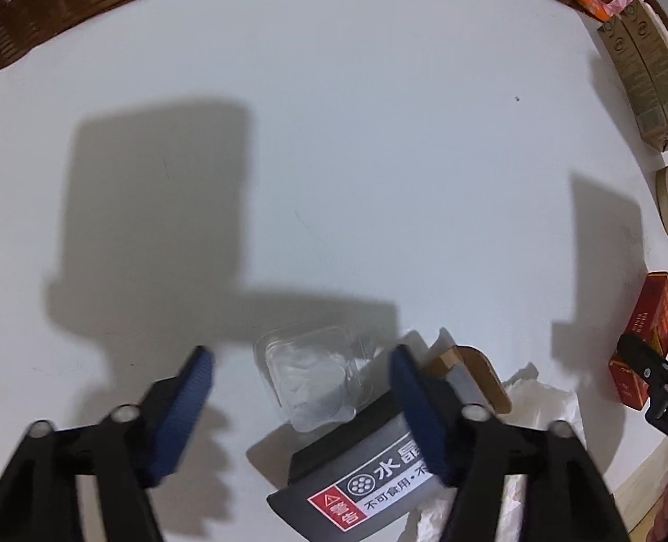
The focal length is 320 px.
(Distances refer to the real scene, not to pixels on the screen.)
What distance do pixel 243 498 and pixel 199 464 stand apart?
0.029 meters

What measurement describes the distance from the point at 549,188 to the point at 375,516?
0.190 meters

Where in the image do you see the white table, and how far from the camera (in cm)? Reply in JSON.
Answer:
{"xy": [356, 126], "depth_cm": 13.9}

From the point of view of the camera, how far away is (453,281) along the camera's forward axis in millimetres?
142

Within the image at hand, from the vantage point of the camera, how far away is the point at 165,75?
0.420 feet

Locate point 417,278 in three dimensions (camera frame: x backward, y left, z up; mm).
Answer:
(-140, -37, -3)

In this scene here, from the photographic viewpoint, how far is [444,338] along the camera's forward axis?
141 mm

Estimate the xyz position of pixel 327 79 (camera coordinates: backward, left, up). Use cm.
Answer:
(-13.8, 0.1, 9.4)

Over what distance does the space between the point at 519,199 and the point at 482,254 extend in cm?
4.0

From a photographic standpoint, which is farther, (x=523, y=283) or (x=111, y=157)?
(x=523, y=283)

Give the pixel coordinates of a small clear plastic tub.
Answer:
(309, 379)

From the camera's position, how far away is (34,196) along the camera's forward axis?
0.385 ft

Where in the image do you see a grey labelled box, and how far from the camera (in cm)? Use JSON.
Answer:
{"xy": [356, 491], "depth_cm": 10.9}

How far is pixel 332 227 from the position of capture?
13.6 centimetres

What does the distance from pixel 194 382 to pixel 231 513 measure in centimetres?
10.0

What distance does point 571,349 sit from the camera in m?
0.151

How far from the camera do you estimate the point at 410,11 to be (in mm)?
145

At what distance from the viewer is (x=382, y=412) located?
12.2 cm

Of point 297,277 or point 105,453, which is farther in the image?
point 297,277
